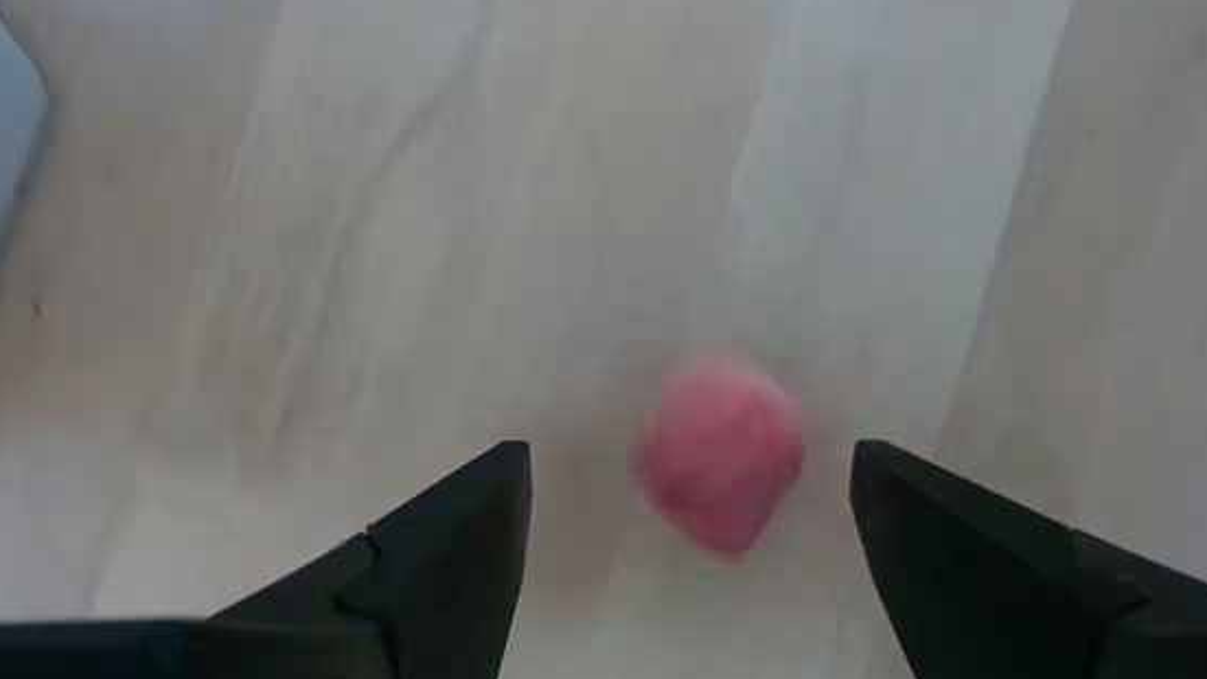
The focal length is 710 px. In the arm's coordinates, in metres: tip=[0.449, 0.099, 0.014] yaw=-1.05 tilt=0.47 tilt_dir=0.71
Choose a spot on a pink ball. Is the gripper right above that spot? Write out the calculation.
Pink ball: at (702, 472)
Spot straight below the gripper: (697, 476)
Gap right in the picture ≈ 0.001 m
Gap up in the picture ≈ 0.000 m
Picture right, in the arm's axes = (cos(yaw), sin(yaw)) = (cos(-1.05), sin(-1.05)) = (0.498, -0.867)
Picture up, in the arm's axes = (-sin(yaw), cos(yaw)) = (0.867, 0.498)
Move = gap right × picture right + gap up × picture up = 0.001 × (0.498, -0.867) + 0.000 × (0.867, 0.498) = (0.000, -0.001) m
New position = tip + move = (0.449, 0.099) + (0.000, -0.001) = (0.449, 0.098) m
Length of the move = √(0.000² + (-0.001)²) = 0.001 m
Lined up (within 0.02 m)? 0.001 < 0.02, so yes
